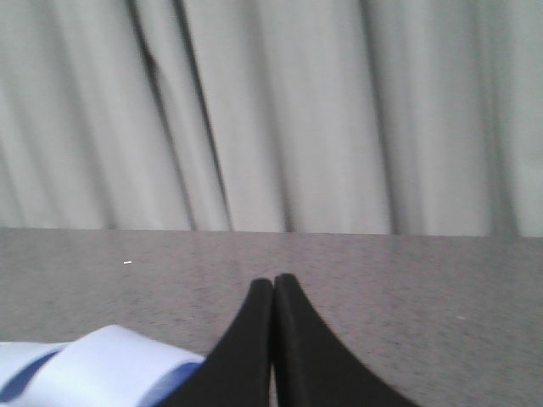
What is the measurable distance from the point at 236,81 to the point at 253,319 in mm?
562

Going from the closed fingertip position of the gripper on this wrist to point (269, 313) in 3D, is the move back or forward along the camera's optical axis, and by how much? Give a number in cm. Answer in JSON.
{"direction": "back", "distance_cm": 2.6}

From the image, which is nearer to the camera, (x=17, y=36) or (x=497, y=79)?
(x=497, y=79)

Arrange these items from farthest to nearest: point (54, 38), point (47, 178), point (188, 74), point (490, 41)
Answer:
1. point (47, 178)
2. point (54, 38)
3. point (188, 74)
4. point (490, 41)

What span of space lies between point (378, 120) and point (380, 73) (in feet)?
0.212

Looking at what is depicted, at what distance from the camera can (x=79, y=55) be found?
0.698 m

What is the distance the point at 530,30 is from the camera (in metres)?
0.504

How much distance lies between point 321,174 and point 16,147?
55.0 cm

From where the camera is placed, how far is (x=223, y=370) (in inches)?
2.81

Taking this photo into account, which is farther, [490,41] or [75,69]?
[75,69]

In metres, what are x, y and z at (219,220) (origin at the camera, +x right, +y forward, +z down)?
(-0.094, 0.703, 0.043)

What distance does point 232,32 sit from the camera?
597mm

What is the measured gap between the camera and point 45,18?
2.242ft

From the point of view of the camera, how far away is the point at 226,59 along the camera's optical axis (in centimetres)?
60.7

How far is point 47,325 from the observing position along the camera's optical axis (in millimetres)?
492

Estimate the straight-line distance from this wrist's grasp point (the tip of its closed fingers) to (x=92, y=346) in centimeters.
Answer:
22.0

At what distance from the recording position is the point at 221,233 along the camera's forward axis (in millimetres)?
694

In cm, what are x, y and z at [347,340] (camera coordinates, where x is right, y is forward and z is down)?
(7.1, 40.8, 14.3)

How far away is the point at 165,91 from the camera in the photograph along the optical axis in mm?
674

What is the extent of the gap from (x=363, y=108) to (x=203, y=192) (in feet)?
0.967

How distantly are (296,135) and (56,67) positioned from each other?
425 millimetres

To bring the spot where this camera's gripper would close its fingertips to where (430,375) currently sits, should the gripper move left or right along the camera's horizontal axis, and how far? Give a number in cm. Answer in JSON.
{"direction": "right", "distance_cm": 13.1}

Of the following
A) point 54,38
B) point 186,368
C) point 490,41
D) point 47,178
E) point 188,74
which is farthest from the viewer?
point 47,178

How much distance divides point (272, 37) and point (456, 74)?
26.0 cm

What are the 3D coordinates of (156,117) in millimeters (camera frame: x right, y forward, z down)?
(-195, 687, -128)

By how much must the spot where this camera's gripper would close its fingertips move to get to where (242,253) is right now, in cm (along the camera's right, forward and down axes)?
(-4.9, 49.5, 5.6)
